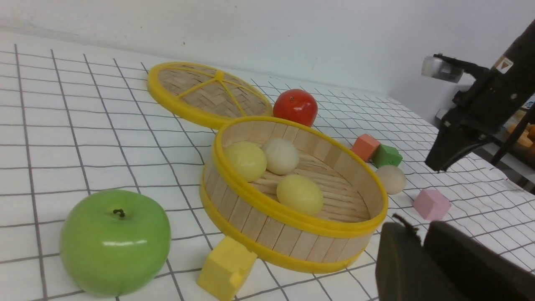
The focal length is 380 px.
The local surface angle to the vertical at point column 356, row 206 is 73 deg.
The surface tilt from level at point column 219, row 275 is 87 deg.
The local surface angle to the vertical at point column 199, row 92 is 77 deg.
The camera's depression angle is 28 deg.
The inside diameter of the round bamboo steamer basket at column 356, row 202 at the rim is 20.9 cm.
